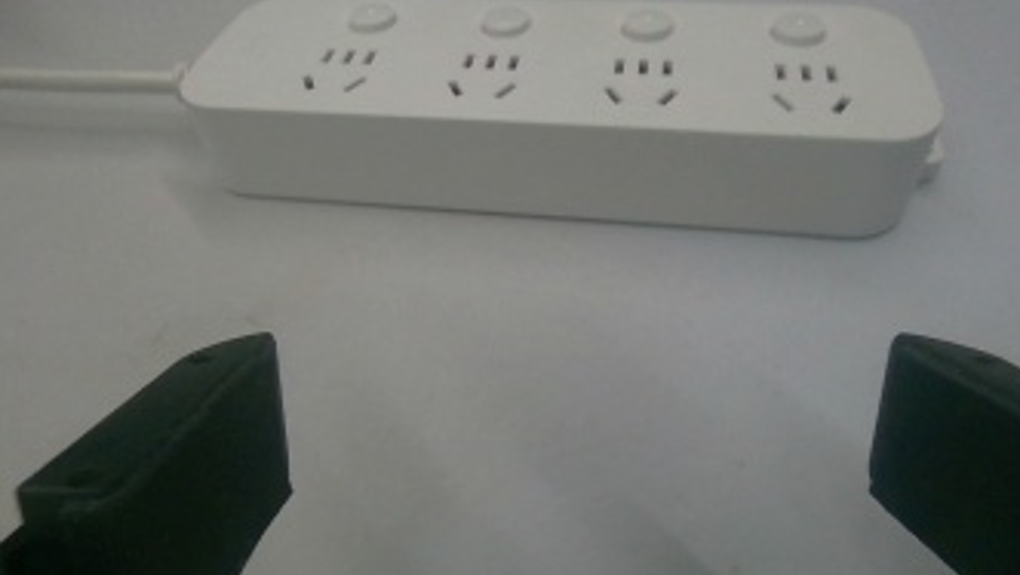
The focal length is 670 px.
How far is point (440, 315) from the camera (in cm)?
17.1
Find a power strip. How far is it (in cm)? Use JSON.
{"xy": [705, 115], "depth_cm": 16.5}
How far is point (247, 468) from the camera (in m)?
0.08
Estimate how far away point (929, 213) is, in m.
0.19
